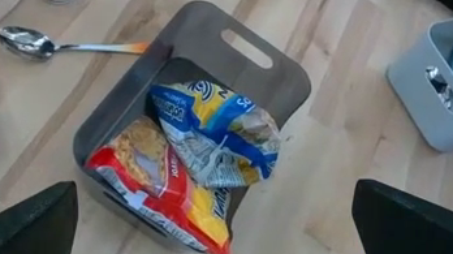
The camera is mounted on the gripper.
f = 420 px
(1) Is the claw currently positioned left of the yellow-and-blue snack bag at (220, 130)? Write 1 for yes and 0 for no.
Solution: 1
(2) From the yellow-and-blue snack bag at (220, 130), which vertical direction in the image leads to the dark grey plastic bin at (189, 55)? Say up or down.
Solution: Up
